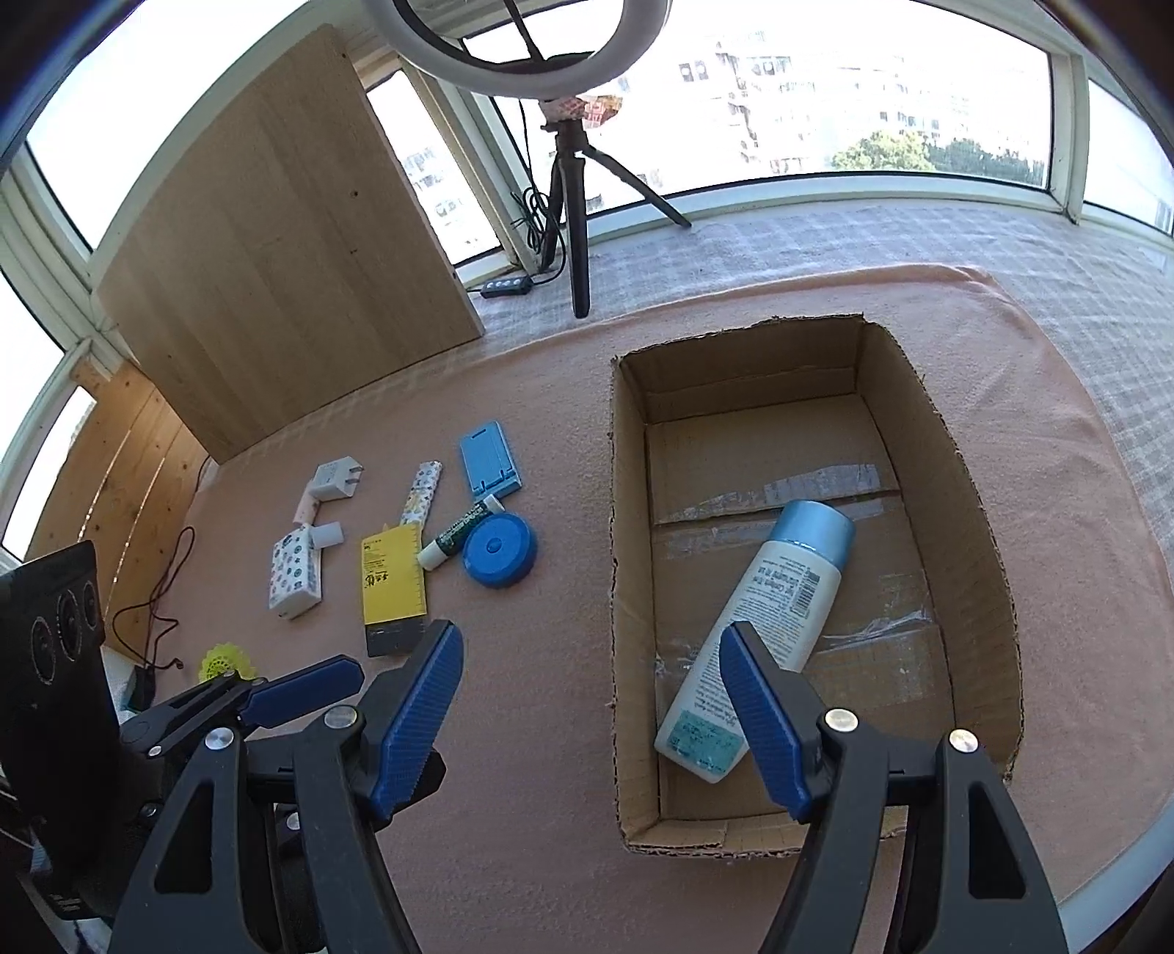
Horizontally in the photo, is the path from the cardboard box at (x=731, y=425) to the blue round tape measure at (x=503, y=544) to the right or to the left?
left
Does the blue round tape measure at (x=503, y=544) have a width below 6.8 cm? Write 1 for yes and 0 for no.
1
To get the yellow card at (x=393, y=577) over to the cardboard box at (x=731, y=425), would it have to go right or left in the image?
right
Considering only the image's vertical axis, to reach the cardboard box at (x=731, y=425), which way does the yellow card at (x=393, y=577) need to move?
up
